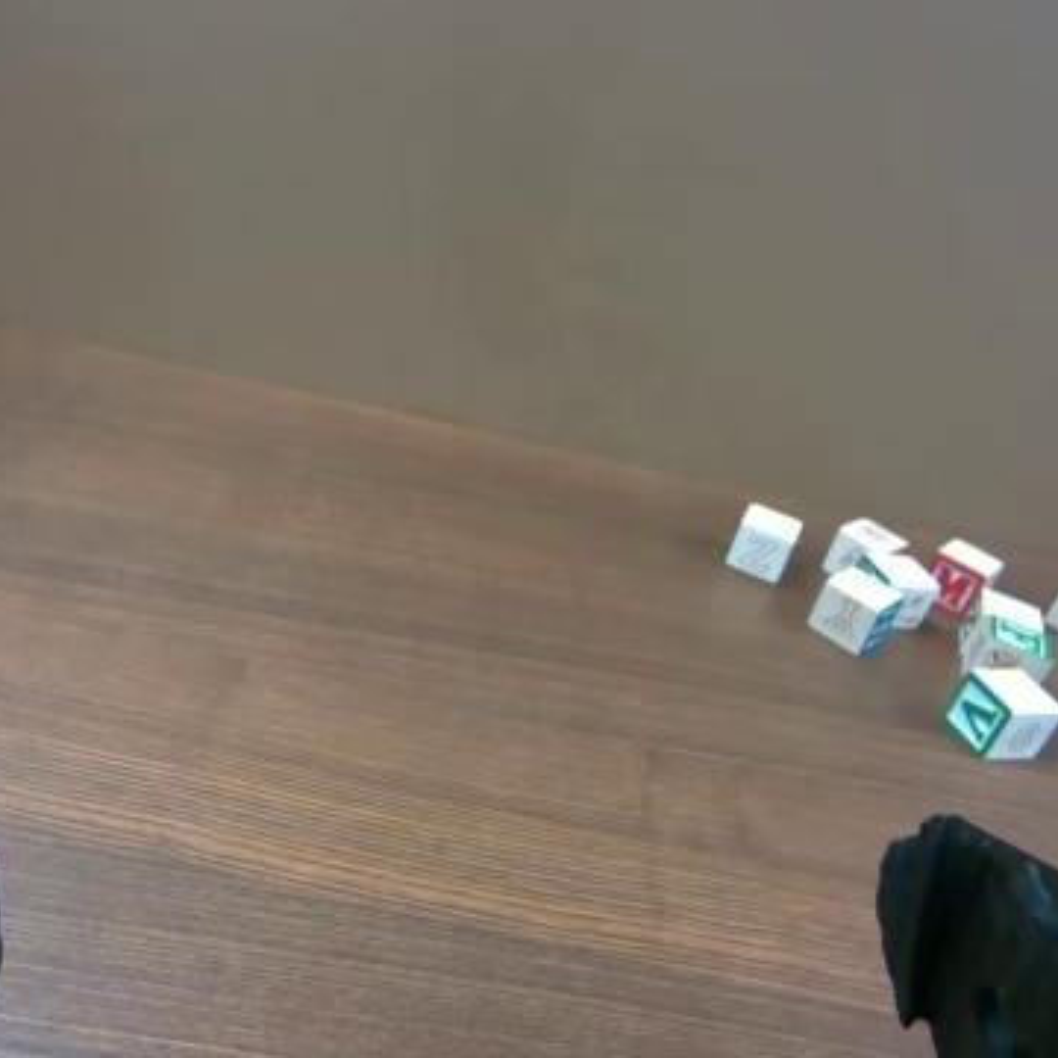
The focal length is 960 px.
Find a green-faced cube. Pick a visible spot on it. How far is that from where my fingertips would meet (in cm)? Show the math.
Where the fingertips would meet: pixel (447, 869), depth: about 9.5 cm
Green-faced cube: pixel (1003, 715), depth: about 41.9 cm
Forward = object depth - fingertip depth = 41.9 - 9.5 = 32.4 cm
Right of the fingertips: about 24.3 cm
Down from the fingertips: about 4.8 cm
Distance = sqrt(forward^2 + right^2 + down^2) = sqrt(32.4^2 + 24.3^2 + 4.8^2) = 40.8 cm
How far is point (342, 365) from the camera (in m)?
0.626
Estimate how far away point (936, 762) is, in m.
0.413
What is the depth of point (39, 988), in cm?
24.9
